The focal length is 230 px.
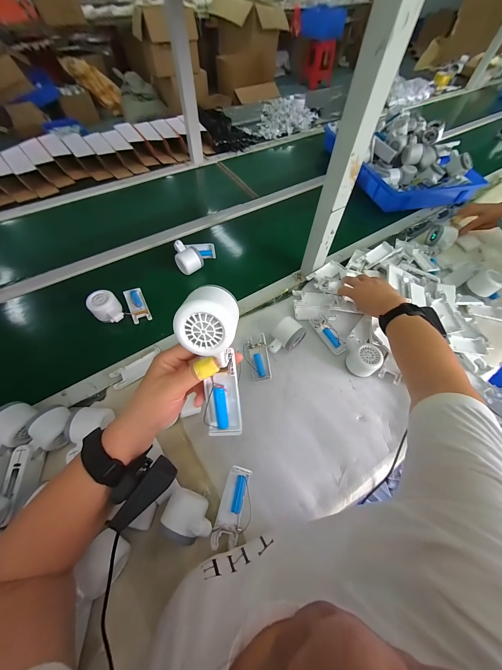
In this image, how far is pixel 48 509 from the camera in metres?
0.22

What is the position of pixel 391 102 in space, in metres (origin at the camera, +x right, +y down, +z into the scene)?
(0.684, -1.128, 1.133)

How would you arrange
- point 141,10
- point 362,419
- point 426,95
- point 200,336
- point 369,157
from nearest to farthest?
1. point 200,336
2. point 362,419
3. point 369,157
4. point 426,95
5. point 141,10

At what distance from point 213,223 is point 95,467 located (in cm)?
71.7

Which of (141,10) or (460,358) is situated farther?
(141,10)

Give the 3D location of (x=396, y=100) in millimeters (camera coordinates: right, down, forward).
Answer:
(703, -1130, 1126)

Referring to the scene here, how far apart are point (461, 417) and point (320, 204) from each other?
0.43 meters

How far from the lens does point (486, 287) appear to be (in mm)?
566

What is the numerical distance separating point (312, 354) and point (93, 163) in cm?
94.9

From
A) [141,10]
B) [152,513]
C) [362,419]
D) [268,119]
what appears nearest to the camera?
[152,513]

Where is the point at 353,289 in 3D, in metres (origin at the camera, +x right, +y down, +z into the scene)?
(0.226, -0.100, 0.515)

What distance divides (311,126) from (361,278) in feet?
3.08

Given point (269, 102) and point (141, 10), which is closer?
point (269, 102)

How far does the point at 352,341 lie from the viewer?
1.614 ft

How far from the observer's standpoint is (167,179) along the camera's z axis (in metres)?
0.89

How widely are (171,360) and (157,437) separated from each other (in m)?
0.23

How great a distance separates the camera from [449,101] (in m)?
1.23

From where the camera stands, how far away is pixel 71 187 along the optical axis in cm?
76.9

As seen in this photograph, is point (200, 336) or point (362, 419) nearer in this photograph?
point (200, 336)

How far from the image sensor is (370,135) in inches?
14.29

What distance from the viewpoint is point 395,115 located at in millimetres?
811

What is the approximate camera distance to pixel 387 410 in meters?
0.45

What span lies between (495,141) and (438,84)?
557 mm
